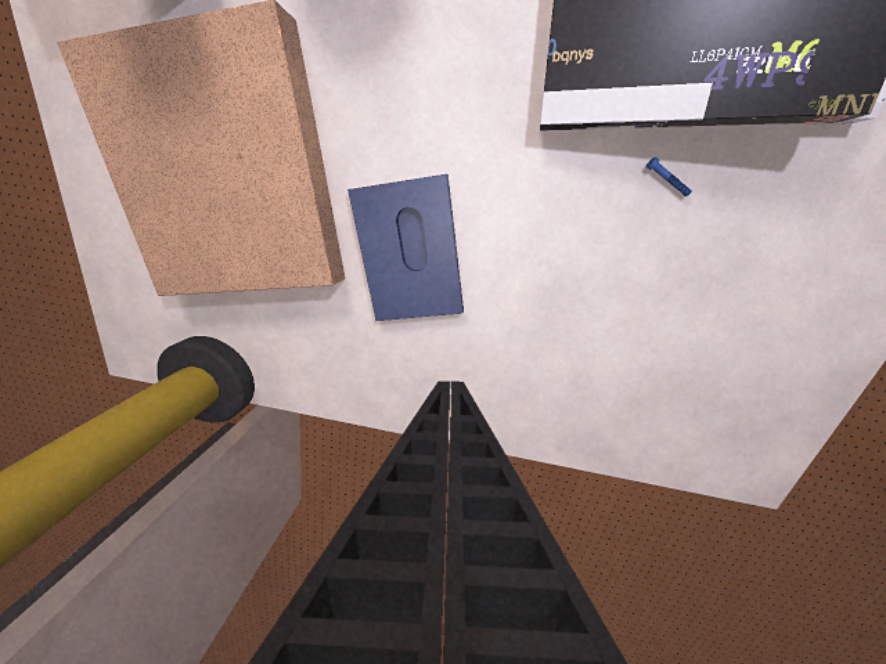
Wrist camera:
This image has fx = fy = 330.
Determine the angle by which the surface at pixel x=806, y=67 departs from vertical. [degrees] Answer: 82
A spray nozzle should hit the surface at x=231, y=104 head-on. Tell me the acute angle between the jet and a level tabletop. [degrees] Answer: 90
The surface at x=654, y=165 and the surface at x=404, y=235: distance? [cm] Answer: 18.1
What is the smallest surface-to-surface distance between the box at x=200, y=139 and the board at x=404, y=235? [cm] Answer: 1.9
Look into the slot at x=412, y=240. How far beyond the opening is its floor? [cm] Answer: 0.8
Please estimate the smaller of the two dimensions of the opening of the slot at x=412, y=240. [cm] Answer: 2.1
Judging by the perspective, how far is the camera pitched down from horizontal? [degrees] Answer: 68
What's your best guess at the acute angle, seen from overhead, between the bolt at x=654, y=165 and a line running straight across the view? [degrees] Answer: 35
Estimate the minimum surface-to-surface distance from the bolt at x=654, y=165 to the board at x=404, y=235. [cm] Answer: 13.6
